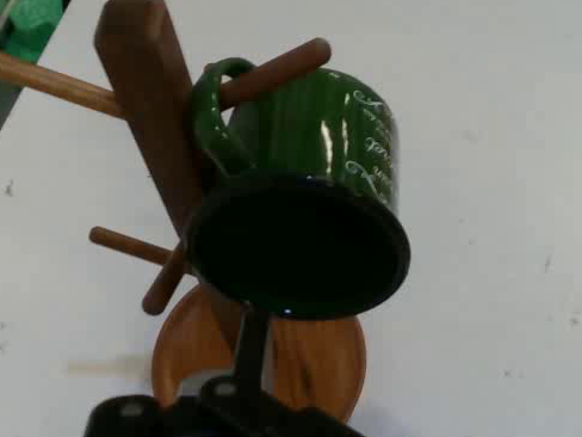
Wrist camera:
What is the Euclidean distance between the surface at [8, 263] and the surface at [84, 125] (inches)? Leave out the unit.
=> 5.9
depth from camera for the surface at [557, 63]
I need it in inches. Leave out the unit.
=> 25.1
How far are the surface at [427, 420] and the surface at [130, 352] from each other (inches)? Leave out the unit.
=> 8.5
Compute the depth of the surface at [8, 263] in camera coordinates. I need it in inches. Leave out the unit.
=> 23.3
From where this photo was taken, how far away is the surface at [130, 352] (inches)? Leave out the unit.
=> 20.9
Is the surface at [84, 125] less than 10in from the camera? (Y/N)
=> N
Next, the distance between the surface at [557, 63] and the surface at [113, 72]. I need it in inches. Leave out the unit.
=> 19.5
